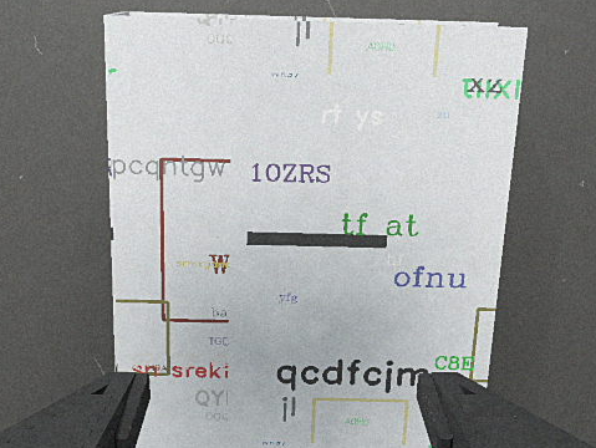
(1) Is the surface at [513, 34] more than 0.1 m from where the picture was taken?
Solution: Yes
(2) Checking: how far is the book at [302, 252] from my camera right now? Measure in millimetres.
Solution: 220
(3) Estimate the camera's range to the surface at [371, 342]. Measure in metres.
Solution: 0.230
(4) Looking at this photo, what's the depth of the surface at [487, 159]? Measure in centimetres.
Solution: 21.3
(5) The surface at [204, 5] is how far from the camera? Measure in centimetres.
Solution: 22.4
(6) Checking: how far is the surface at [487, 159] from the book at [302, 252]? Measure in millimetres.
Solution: 60
